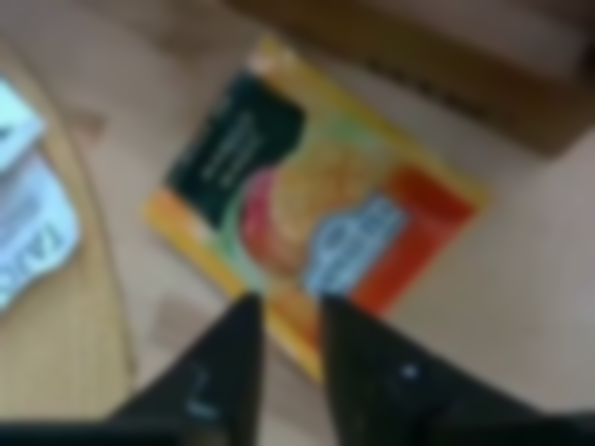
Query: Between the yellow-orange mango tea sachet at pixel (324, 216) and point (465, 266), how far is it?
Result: 1.5 inches
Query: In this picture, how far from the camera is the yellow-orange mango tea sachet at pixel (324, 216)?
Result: 5.4 inches
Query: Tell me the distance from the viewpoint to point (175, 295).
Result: 6.0 inches
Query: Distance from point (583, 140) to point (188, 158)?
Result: 4.1 inches
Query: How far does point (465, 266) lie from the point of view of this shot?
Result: 5.1 inches
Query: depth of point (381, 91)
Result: 5.4 inches
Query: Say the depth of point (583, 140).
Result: 4.8 inches
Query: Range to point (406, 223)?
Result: 5.1 inches
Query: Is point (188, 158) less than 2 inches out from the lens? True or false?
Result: False
